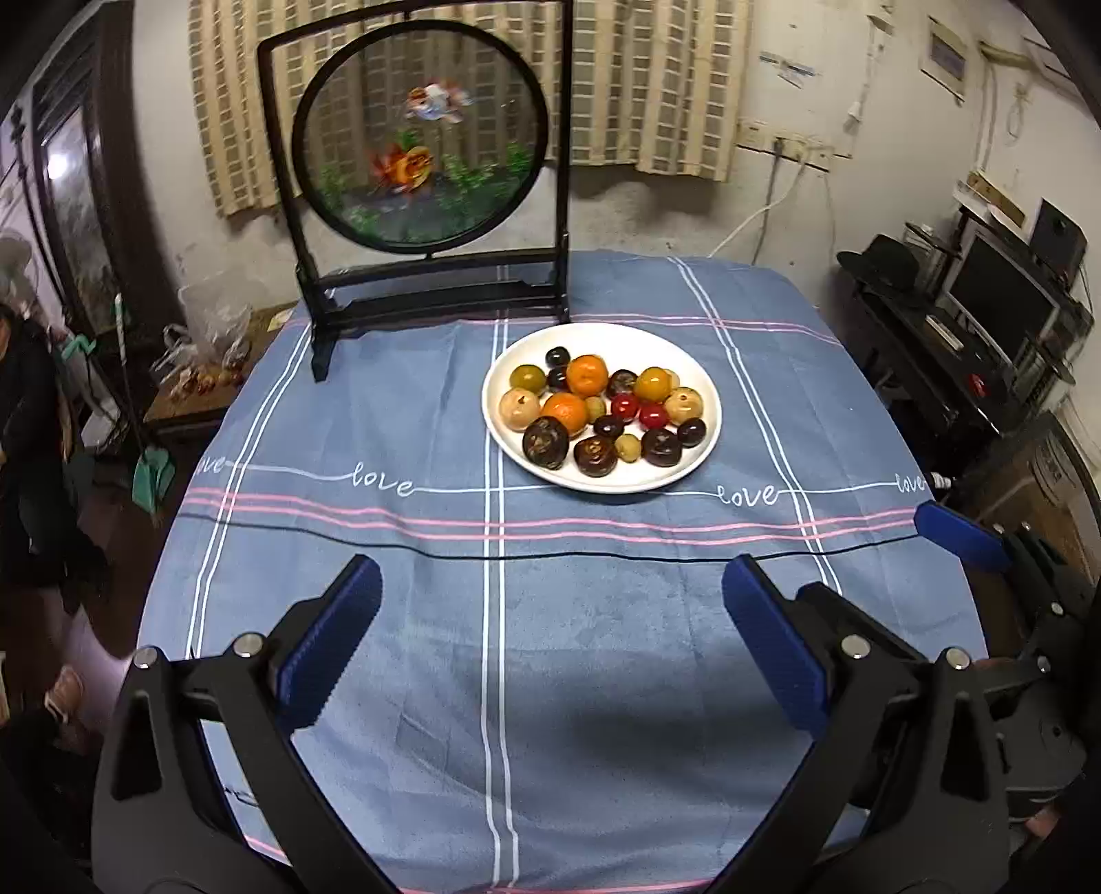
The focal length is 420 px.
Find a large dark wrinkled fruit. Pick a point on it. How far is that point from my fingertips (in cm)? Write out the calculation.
Where the fingertips would meet: pixel (548, 546), depth ≈ 13.1 cm
Large dark wrinkled fruit: pixel (544, 439), depth ≈ 39.0 cm
Forward = object depth − fingertip depth = 39.0 − 13.1 = 25.9 cm
Right of the fingertips ≈ -0.4 cm
Down from the fingertips ≈ -3.2 cm
Total distance = √(forward² + right² + down²) = √(25.9² + (-0.4)² + (-3.2)²) = 26.1 cm
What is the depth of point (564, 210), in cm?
47.0
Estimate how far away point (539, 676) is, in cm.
28.9
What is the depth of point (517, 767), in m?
0.234
